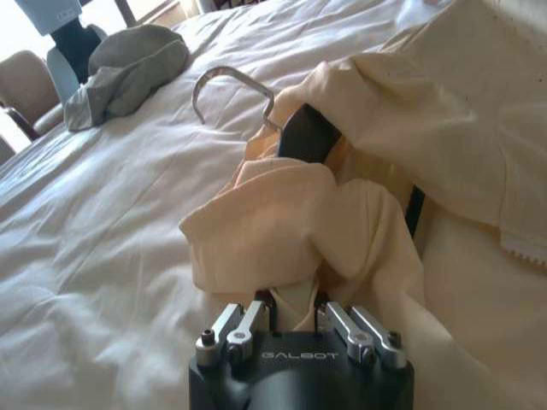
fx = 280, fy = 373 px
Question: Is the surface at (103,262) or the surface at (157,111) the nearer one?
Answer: surface at (103,262)

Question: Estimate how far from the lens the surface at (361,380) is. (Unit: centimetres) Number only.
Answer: 11.2

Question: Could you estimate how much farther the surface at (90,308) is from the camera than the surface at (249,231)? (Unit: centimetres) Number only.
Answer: 11.1

